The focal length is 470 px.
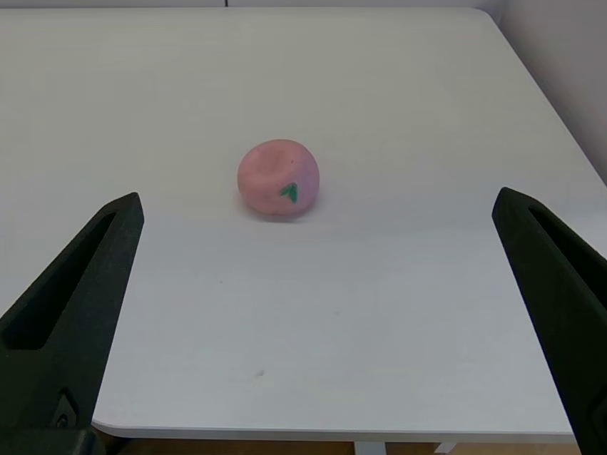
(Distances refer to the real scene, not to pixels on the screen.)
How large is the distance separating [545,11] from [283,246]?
517 mm

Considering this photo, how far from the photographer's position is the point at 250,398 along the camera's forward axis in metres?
0.288

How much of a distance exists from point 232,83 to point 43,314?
48.5cm

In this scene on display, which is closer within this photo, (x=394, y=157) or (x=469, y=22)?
(x=394, y=157)

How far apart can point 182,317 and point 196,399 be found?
62 mm

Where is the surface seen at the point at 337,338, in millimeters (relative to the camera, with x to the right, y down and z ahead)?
(22, 77, 326)

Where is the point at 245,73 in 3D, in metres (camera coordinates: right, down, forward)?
(-0.070, -0.182, 0.544)

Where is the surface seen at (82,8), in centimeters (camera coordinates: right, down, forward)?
(-32.8, -33.1, 63.8)

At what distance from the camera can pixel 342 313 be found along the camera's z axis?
33.9cm

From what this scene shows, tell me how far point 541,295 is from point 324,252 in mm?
272

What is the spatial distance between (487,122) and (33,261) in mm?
477

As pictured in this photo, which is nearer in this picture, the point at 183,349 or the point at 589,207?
the point at 183,349

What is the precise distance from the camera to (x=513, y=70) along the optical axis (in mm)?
614

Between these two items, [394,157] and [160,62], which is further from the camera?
[160,62]

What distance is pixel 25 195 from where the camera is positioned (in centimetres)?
37.6

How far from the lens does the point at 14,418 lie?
0.189ft

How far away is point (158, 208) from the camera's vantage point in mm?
385

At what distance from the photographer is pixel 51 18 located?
610 millimetres

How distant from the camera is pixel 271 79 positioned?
541 millimetres

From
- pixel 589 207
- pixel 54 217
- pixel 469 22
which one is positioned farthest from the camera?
pixel 469 22

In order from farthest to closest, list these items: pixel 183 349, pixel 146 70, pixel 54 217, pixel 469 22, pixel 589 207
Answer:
pixel 469 22
pixel 146 70
pixel 589 207
pixel 54 217
pixel 183 349

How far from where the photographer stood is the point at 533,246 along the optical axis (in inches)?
4.34

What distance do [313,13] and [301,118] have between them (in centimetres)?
26.7
